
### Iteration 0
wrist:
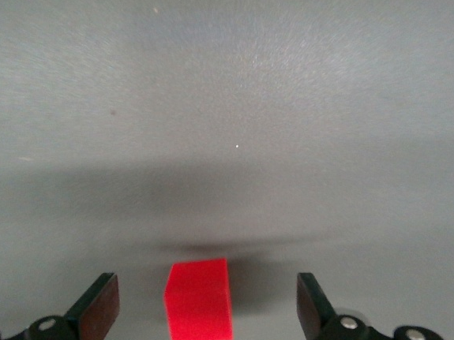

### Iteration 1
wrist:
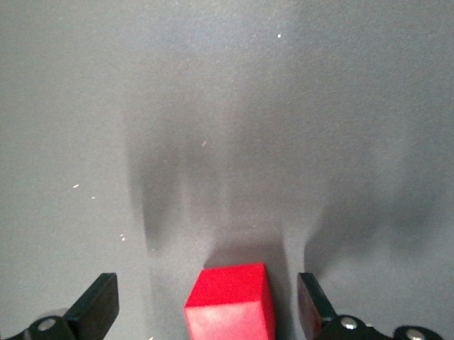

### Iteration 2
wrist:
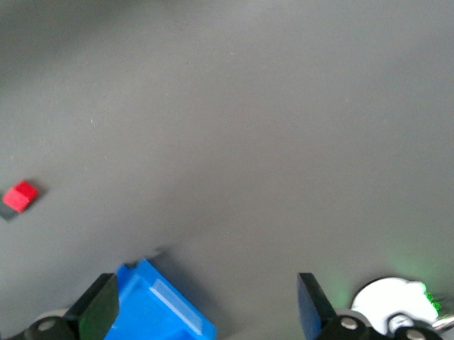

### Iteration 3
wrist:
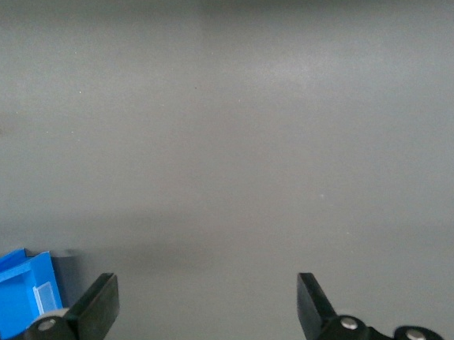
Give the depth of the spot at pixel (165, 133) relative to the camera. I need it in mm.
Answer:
529mm.
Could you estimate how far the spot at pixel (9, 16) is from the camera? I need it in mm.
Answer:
498mm.
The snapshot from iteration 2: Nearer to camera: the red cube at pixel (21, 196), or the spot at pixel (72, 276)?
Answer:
The red cube at pixel (21, 196).
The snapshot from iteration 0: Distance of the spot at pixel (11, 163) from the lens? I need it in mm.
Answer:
186mm.
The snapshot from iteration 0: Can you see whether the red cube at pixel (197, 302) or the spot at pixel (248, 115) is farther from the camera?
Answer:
The spot at pixel (248, 115).
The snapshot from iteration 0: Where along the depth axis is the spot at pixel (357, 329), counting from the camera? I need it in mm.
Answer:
100mm.
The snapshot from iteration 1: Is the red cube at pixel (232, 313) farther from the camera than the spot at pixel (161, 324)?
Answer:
No.
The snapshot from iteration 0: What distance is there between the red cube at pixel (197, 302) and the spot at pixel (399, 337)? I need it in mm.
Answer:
97mm.
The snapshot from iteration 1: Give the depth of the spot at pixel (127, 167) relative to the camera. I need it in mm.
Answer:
166mm.
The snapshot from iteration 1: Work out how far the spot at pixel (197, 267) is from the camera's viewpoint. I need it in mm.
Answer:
170mm.
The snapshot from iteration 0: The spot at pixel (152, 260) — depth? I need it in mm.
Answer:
200mm.
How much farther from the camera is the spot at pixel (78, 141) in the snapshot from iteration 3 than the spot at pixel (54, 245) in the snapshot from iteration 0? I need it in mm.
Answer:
334mm.
